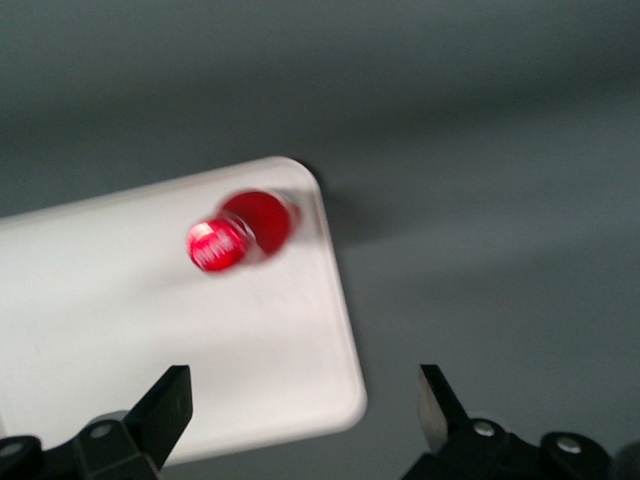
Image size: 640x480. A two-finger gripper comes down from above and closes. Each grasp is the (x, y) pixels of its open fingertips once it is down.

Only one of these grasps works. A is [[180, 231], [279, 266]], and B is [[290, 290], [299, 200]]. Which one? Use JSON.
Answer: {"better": "A", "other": "misses"}

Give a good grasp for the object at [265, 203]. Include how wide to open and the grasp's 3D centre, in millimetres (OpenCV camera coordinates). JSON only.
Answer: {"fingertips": [[237, 281], [243, 190]], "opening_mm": 52, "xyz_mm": [-47, -2, 218]}

